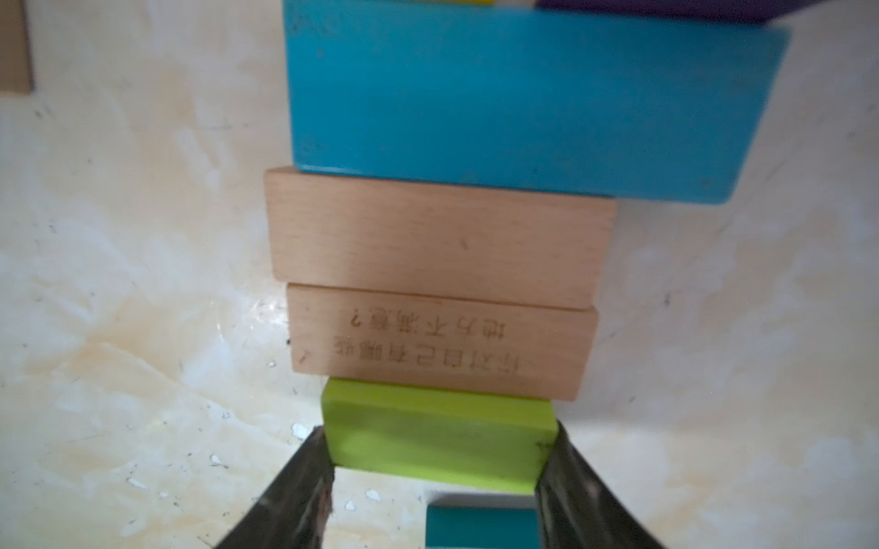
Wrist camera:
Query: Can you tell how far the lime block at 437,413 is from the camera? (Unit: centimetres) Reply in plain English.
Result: The lime block at 437,413 is at a depth of 8 centimetres.
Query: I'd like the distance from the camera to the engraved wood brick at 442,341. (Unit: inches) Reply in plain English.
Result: From where the picture was taken, the engraved wood brick at 442,341 is about 3 inches away.
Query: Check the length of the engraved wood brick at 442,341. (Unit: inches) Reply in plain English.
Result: In real life, the engraved wood brick at 442,341 is about 3 inches long.
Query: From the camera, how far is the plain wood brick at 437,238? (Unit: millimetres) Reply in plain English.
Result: From where the picture was taken, the plain wood brick at 437,238 is about 67 millimetres away.
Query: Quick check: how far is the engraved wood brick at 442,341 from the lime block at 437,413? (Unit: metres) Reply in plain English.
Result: Measured in 3D, the distance from the engraved wood brick at 442,341 to the lime block at 437,413 is 0.02 metres.
